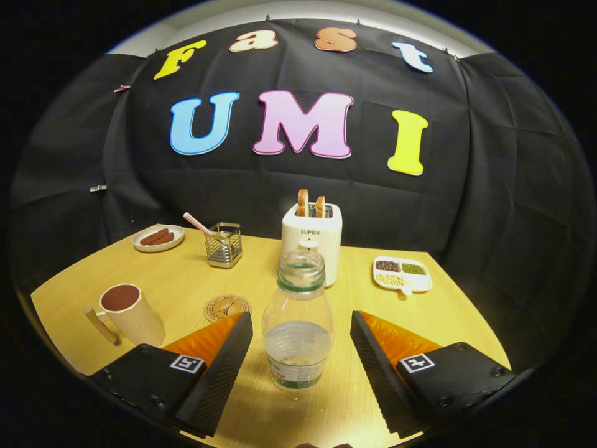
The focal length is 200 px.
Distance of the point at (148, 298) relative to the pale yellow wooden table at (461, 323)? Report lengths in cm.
65.1
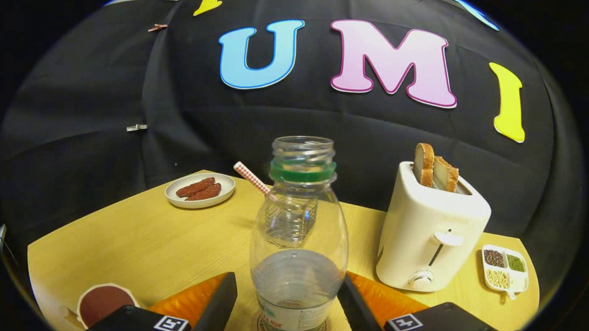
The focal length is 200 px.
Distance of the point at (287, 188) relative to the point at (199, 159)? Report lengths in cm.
86.0
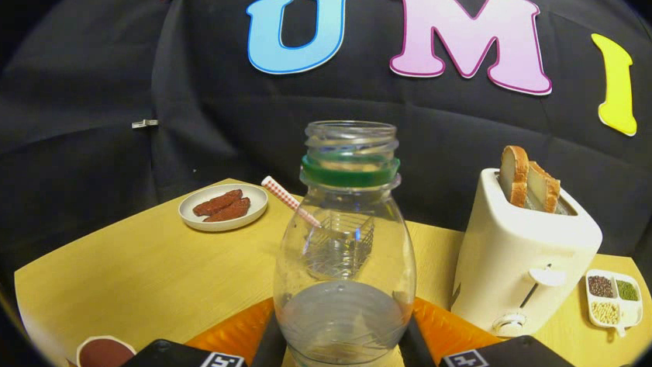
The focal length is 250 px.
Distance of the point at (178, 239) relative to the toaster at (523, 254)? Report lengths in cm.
51.4
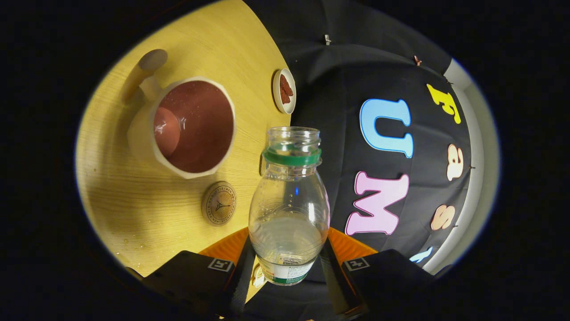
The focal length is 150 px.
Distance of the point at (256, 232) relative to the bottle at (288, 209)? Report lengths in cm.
3.4
